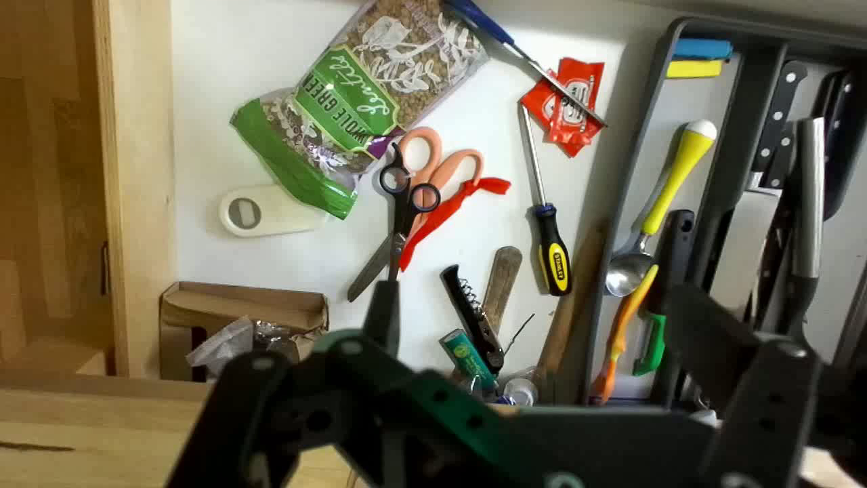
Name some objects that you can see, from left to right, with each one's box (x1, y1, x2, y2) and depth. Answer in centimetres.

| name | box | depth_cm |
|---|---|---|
| small cardboard box | [160, 282, 329, 380] | 46.2 |
| bag of green lentils | [231, 0, 487, 219] | 40.0 |
| black scissors | [347, 144, 441, 302] | 46.6 |
| orange-handled scissors | [398, 127, 484, 237] | 47.6 |
| green battery | [439, 329, 495, 390] | 52.3 |
| yellow black screwdriver | [518, 102, 572, 296] | 49.5 |
| red packet | [522, 79, 583, 158] | 46.7 |
| red packet | [549, 58, 604, 146] | 47.5 |
| black cutlery tray | [578, 18, 867, 404] | 45.0 |
| yellow-handled spoon | [606, 120, 717, 297] | 49.7 |
| kitchen knife | [633, 209, 694, 376] | 49.7 |
| kitchen knife | [709, 61, 807, 320] | 50.3 |
| kitchen knife | [752, 123, 797, 324] | 50.6 |
| kitchen knife | [780, 118, 825, 344] | 50.9 |
| kitchen knife | [816, 71, 858, 220] | 48.2 |

